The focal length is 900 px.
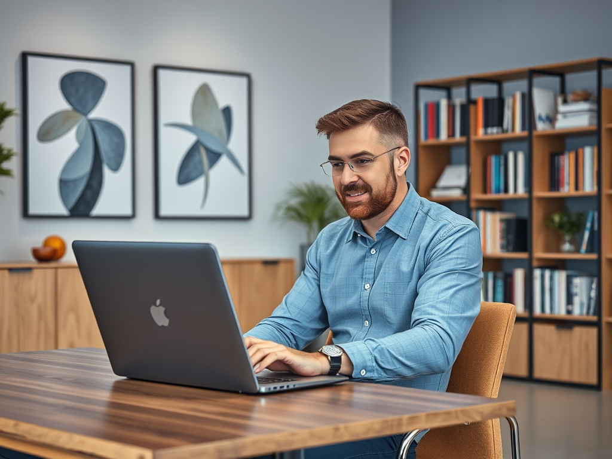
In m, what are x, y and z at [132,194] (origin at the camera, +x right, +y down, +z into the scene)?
(-1.15, -0.23, 5.97)

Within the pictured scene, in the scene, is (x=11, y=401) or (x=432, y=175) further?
(x=432, y=175)

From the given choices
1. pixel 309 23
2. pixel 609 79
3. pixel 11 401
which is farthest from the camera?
pixel 309 23

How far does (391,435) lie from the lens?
187cm

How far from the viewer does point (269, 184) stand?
21.8 feet

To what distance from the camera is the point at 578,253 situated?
5.73m

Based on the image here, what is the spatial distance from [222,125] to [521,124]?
2051mm

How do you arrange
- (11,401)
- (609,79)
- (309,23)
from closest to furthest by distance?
(11,401) → (609,79) → (309,23)

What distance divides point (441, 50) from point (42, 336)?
143 inches

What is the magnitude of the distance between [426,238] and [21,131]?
415 cm

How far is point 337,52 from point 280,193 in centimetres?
123

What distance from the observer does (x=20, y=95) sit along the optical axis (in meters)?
5.59

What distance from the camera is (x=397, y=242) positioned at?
2.09 m

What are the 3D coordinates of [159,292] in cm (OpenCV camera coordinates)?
(-25, 11, 156)

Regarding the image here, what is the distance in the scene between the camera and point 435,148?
661cm

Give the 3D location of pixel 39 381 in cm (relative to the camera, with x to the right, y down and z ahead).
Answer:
(-50, 28, 169)

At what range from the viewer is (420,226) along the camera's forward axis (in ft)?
6.91

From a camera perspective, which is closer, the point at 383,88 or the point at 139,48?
the point at 139,48

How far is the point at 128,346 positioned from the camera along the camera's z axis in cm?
169

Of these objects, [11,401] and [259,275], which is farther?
[259,275]

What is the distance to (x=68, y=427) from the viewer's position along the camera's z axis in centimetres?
125

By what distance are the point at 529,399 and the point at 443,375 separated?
3.40m

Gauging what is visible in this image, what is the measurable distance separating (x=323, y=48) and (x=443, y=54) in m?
0.92
